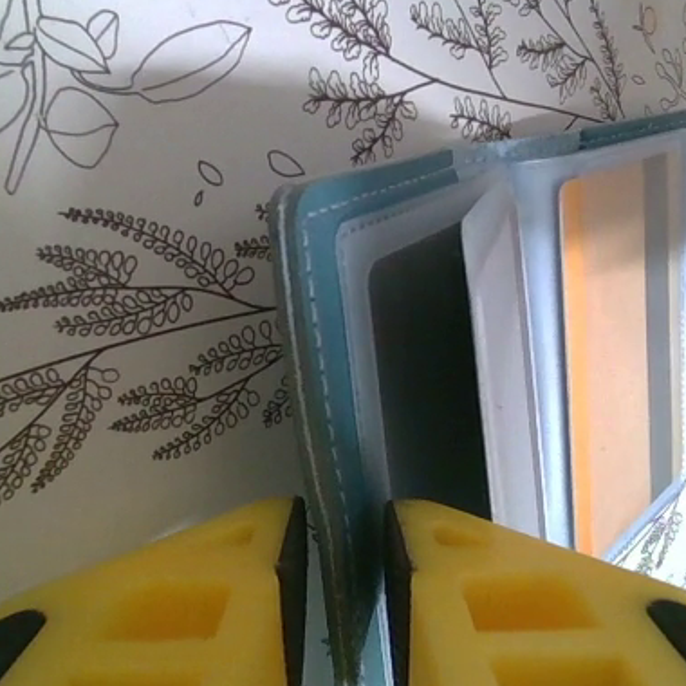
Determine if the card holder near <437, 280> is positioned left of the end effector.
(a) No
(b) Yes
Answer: (a) No
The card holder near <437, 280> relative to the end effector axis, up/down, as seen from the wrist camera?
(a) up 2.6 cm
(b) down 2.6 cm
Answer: (a) up 2.6 cm
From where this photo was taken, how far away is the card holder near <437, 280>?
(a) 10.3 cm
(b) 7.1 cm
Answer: (a) 10.3 cm
